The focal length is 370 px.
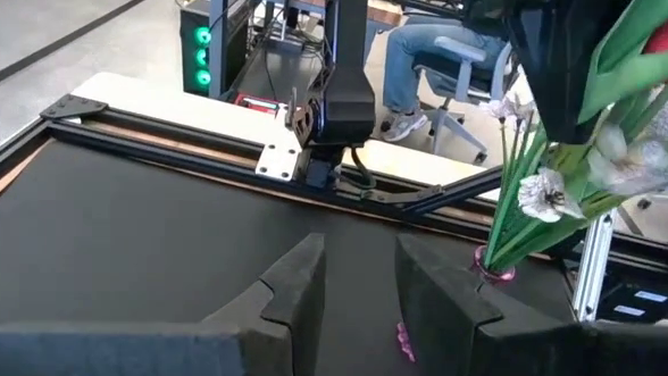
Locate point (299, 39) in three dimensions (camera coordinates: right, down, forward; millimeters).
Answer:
(-240, -1026, 2531)

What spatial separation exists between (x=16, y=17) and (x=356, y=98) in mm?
3111

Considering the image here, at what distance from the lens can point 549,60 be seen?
17.6 cm

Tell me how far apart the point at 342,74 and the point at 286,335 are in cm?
38.7

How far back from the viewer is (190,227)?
16.94 inches

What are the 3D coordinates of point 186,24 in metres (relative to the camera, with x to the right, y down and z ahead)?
(-0.747, -0.830, 1.849)

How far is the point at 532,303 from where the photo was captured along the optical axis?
46.2 cm

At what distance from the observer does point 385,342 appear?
38.2 cm

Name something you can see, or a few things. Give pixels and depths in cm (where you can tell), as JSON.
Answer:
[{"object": "metal rail", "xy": [193, 134], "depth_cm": 53.4}, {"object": "purple vase", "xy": [493, 267]}]

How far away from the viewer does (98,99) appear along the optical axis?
553mm

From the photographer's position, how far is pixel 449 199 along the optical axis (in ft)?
1.62

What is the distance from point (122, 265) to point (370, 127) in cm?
31.0

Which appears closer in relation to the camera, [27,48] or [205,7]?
[205,7]

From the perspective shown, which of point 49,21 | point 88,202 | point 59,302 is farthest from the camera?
point 49,21

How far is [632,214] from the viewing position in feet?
7.30

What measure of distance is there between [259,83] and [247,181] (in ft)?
5.38

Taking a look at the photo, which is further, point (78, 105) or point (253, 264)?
point (78, 105)

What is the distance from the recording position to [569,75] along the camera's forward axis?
172mm
